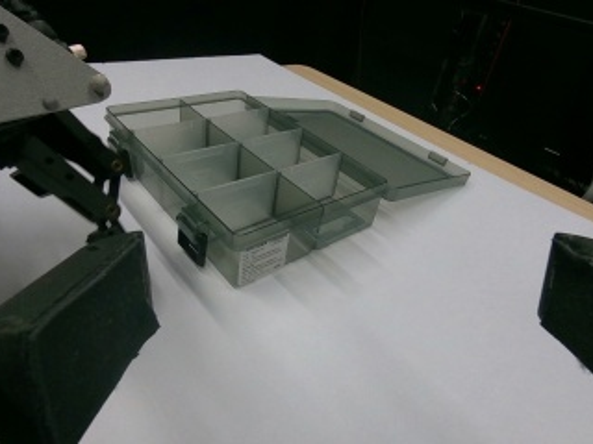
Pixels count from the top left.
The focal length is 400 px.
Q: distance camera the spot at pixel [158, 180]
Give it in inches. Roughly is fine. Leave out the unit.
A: 11
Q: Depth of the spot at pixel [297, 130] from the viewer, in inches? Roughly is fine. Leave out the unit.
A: 13
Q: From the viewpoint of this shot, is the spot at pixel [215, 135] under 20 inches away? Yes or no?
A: yes
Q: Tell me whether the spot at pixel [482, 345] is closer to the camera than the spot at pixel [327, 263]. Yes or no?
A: yes
